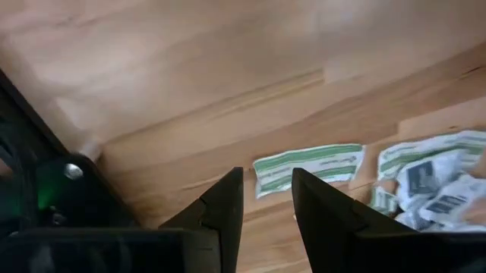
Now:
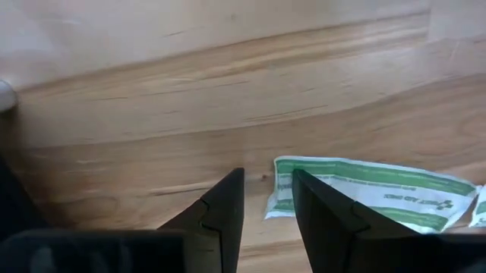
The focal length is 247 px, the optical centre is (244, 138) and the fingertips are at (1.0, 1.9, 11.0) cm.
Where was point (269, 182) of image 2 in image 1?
[253, 172]
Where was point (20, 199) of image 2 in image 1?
[114, 202]
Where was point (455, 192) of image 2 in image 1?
[355, 151]
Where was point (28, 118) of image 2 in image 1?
[109, 158]
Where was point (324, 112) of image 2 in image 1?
[276, 128]
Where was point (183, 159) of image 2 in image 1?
[199, 167]
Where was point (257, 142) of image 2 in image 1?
[242, 150]
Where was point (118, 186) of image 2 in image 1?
[162, 188]
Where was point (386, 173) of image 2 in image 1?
[317, 151]
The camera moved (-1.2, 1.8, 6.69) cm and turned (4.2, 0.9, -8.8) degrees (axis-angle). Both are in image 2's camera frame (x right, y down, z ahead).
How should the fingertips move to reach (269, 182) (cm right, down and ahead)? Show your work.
In image 1: (253, 172)
Lens distortion: small
Without the rotation = (253, 172) rotated by (-4.2, -0.9, 8.8) degrees = (242, 191)
Parallax in x = 242 − 269 = -27 px
Pixels from centre = 242 − 244 = -2 px
Depth = (focal length × move right − pixels from centre × move ahead) / parallax = (247 × (-1.2) − (-2) × 6.69) / (-27) = (-296.4 − (-13.38)) / (-27) = -283.02 / (-27) = 10.5 cm
Right of the camera = (x − centre x) × depth / focal length = (269 − 244) × 10.5 / 247 = 1.1 cm
Down from the camera = (y − centre y) × depth / focal length = (182 − 138) × 10.5 / 247 = 1.9 cm
From the fingertips = (right, down, depth) − fingertips = (1.1, 1.9, 10.5) − (1.0, 1.9, 11.0) = (0.1, 0.0, -0.5) cm
Between the fingers? yes
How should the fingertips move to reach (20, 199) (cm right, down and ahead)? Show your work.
In image 1: (114, 202)
Lens distortion: small
Without the rotation = (114, 202) rotated by (-4.2, -0.9, 8.8) degrees = (97, 201)
Parallax in x = 97 − 20 = 77 px
Pixels from centre = 97 − 244 = -147 px
Depth = (focal length × move right − pixels from centre × move ahead) / parallax = (247 × (-1.2) − (-147) × 6.69) / 77 = (-296.4 − (-983.43)) / 77 = 687.03 / 77 = 8.9 cm
Right of the camera = (x − centre x) × depth / focal length = (20 − 244) × 8.9 / 247 = -8.1 cm
Down from the camera = (y − centre y) × depth / focal length = (199 − 138) × 8.9 / 247 = 2.2 cm
From the fingertips = (right, down, depth) − fingertips = (-8.1, 2.2, 8.9) − (1.0, 1.9, 11.0) = (-9.1, 0.3, -2.1) cm
Between the fingers? no
